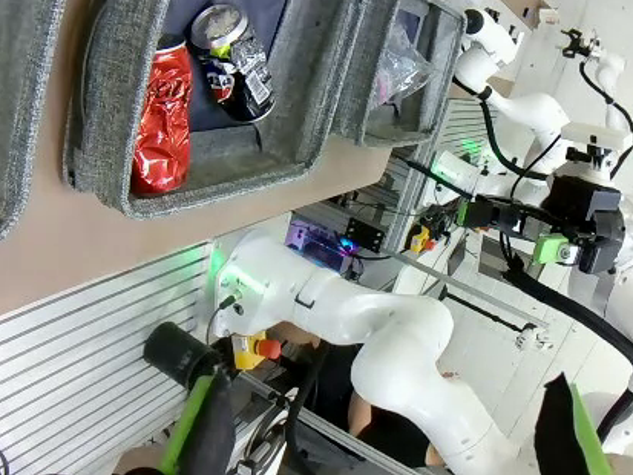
(1) I need to know which is nearer the camera, the point at <339, 252> or the point at <478, 348>.
Solution: The point at <339, 252>
(2) For the point at <109, 54> and the point at <445, 245>, which is farther from the camera?
Solution: The point at <445, 245>
(3) Work out how far the point at <356, 363> is from the point at <478, 348>. Give it in m.
Solution: 2.791 meters
(4) Find the depth of the point at <121, 382>. Give it in m.
Solution: 0.846 meters
(5) Which one's further back, the point at <356, 363> or the point at <111, 222>?
Solution: The point at <356, 363>
